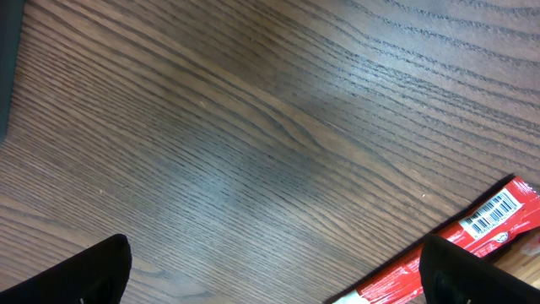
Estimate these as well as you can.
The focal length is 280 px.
Please report the distance between the fingertips and the white printed label located at <498, 209>. [cm] A rough figure will do.
Answer: ~15 cm
